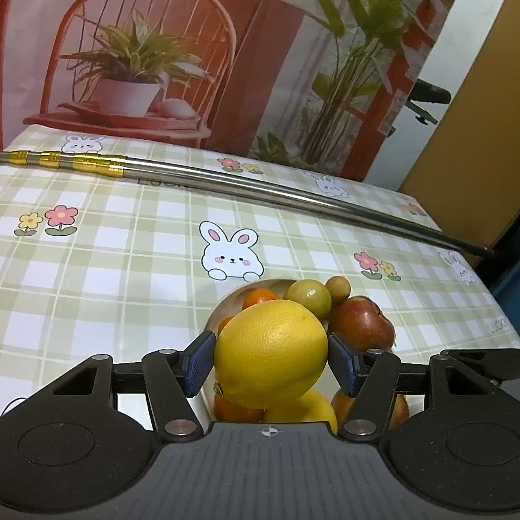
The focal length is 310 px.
If the two vertical halves of the frame changed places, would the red apple near (358, 318) be found to the right of the centre line?
A: no
B: yes
Answer: A: no
Suppose a laser rangefinder on the camera measures both. Which reflection returns later, the red apple near (358, 318) or the large yellow citrus fruit near (272, 349)?
A: the large yellow citrus fruit
B: the red apple
Answer: B: the red apple
If the camera image is displayed rotated a half-turn, which side, right or left, would the large yellow citrus fruit near (272, 349) be on relative to the red apple near (358, 318)?
A: right
B: left
Answer: A: right
With fake shallow focus locked on the nearest part of the scene, which of the large yellow citrus fruit near (272, 349) or the red apple near (358, 318) would look softer?
A: the red apple
B: the large yellow citrus fruit
Answer: A: the red apple
